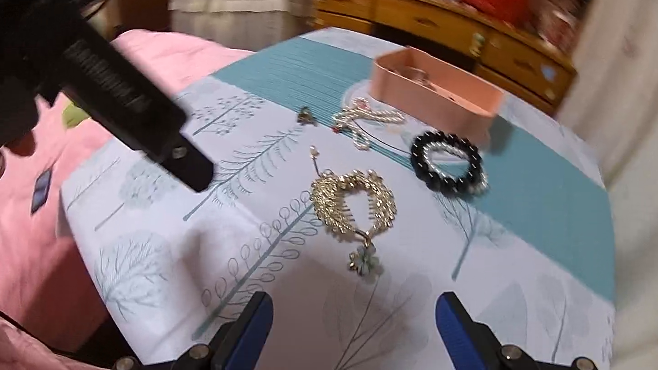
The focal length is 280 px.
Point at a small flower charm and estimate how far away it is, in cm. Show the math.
Location: (364, 260)
Edge pixels: (359, 246), (367, 275)
Size in pixels = sqrt((367 - 359)**2 + (275 - 246)**2) = 30 px
Actual size ~ 2.4 cm
Distance = focal length * actual size / size in pixels = 280 * 2.4 / 30 = 22.4 cm
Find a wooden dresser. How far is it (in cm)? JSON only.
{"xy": [513, 59], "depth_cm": 75.9}
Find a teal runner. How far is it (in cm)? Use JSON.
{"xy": [539, 197], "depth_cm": 28.1}
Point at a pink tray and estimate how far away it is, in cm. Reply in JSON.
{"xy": [440, 100], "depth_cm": 29.5}
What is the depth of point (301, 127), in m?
0.297
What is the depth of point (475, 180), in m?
0.258
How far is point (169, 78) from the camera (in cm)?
60.4
